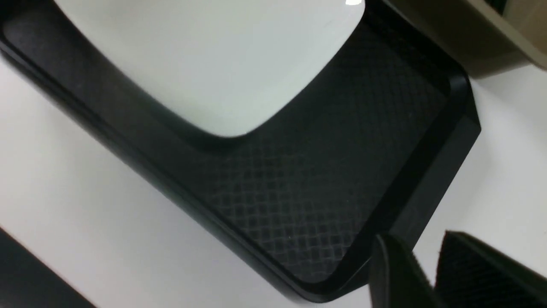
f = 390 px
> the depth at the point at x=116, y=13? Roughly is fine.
35 cm
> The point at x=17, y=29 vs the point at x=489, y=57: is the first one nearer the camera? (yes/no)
yes
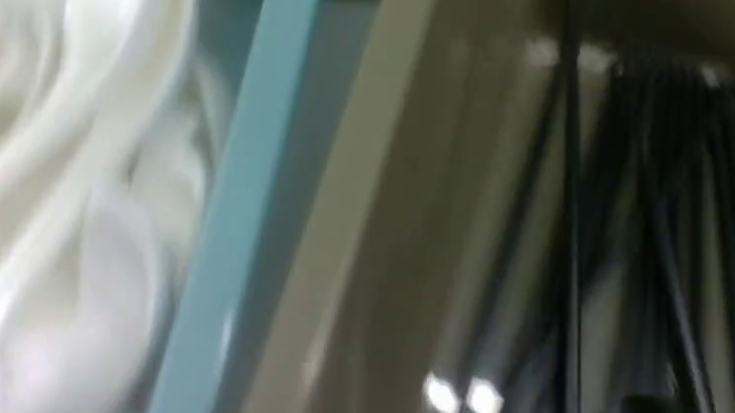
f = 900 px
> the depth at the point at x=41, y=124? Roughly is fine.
24 cm
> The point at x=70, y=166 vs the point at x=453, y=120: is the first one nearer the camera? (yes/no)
yes
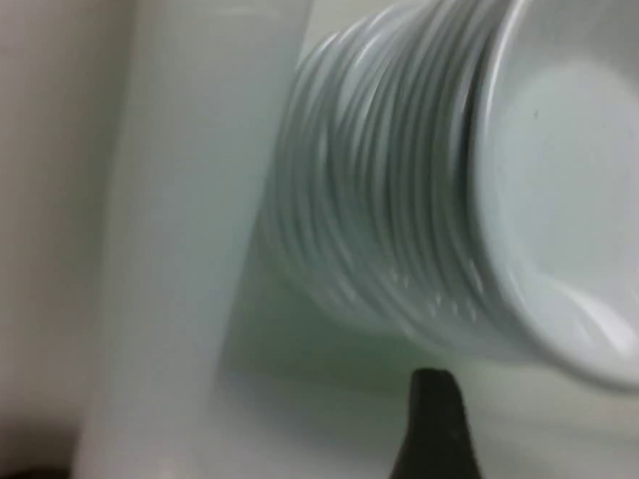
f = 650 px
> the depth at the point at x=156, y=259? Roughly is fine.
25 cm
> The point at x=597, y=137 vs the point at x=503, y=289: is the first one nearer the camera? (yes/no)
no
